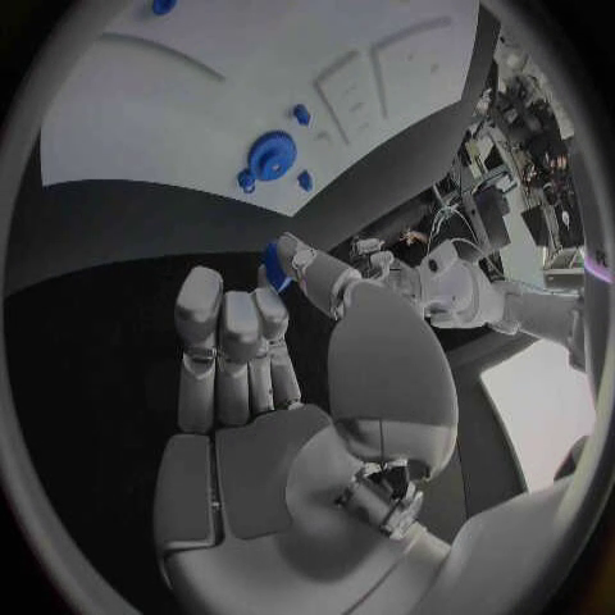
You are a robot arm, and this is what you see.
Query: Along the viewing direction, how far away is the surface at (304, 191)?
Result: 11 inches
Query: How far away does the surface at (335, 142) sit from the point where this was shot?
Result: 8 inches
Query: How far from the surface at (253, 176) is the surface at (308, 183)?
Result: 3 inches
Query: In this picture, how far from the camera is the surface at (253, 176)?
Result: 7 inches
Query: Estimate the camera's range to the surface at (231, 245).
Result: 14 inches
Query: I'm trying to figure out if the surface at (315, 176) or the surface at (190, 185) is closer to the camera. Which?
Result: The surface at (190, 185)
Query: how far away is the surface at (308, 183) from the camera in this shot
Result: 9 inches
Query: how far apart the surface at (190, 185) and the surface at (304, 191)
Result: 8 inches
